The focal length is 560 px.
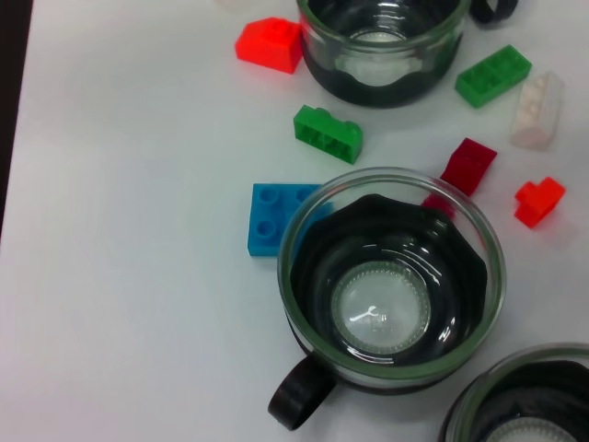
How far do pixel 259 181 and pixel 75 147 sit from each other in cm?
9.5

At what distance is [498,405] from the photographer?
0.635ft

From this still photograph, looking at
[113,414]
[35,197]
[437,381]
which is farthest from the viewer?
[35,197]

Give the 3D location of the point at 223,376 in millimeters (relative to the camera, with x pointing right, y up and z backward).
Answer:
(-30, -61, -222)

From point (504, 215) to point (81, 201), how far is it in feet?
0.631

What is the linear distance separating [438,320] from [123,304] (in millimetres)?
131

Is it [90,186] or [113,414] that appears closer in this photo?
[113,414]

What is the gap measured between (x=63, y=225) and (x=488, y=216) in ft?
0.626

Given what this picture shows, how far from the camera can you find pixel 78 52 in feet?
0.997

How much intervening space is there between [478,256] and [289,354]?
8.3 centimetres

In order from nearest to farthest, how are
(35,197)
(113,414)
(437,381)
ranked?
1. (437,381)
2. (113,414)
3. (35,197)

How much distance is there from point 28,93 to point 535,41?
0.260 m

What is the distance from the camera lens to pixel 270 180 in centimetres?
26.0

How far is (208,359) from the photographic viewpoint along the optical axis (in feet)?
0.741

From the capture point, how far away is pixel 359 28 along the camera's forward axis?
0.942 ft

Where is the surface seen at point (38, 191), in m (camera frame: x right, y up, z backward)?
(-0.124, 0.015, -0.267)

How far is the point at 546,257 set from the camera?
0.233 m

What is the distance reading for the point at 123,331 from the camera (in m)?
0.234

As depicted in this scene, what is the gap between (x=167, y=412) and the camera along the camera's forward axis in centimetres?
21.8

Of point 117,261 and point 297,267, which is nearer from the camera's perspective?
point 297,267

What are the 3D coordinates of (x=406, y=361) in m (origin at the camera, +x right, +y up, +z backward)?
(0.040, -0.052, -0.211)

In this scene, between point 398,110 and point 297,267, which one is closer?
point 297,267

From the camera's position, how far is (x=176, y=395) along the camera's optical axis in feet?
0.724
